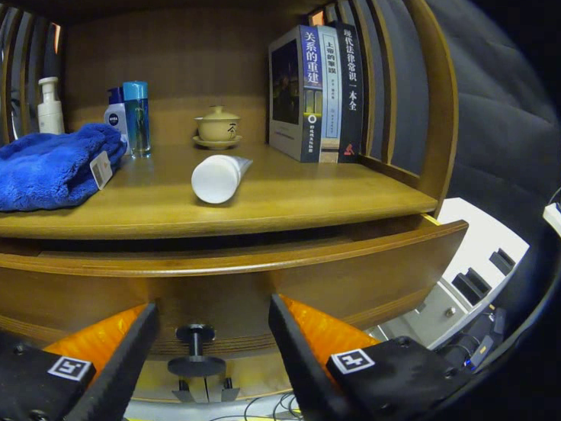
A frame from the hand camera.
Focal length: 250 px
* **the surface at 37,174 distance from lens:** 0.128 m
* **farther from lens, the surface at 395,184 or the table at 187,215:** The surface at 395,184
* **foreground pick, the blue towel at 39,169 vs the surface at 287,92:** The blue towel at 39,169
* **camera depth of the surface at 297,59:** 0.313 m
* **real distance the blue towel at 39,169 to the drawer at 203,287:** 0.177 m
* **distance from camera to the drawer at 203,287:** 0.124 m
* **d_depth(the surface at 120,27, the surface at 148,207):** 0.112 m
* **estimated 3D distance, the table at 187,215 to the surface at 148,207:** 0.039 m
